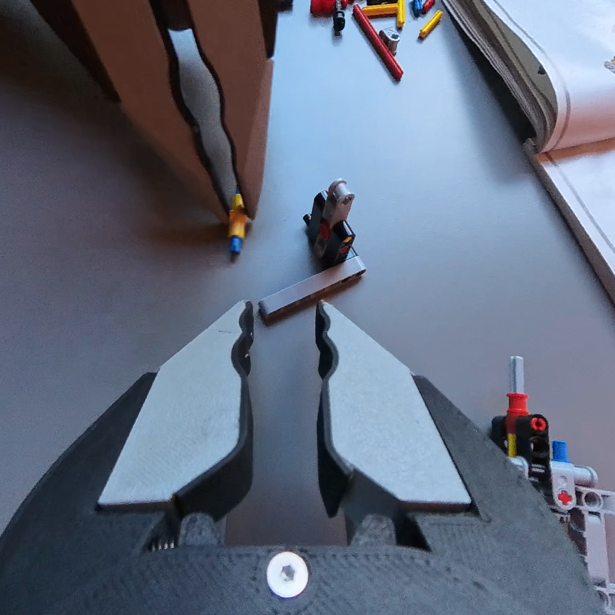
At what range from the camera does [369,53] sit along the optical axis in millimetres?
235

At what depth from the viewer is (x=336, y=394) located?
0.087m

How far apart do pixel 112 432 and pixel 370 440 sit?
0.188ft

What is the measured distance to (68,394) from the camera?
14.4 centimetres

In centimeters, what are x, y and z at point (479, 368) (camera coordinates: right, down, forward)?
(7.9, 3.0, 16.4)

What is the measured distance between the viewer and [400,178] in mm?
201

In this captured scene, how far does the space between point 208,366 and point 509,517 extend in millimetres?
75

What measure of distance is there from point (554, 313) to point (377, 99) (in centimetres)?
15.6

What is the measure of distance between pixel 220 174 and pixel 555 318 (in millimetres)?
186

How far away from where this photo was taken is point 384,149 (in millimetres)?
208

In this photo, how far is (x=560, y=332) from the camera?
17.4 cm

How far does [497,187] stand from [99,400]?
0.231 m

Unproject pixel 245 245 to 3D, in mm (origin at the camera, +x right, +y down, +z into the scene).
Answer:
(-33, -31, 179)

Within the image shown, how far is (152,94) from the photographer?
13.9 cm

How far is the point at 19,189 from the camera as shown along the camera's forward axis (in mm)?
180

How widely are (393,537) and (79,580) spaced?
5.0cm

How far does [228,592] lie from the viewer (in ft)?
0.143

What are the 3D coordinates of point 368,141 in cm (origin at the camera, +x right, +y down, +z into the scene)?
(3.3, -9.4, 20.9)
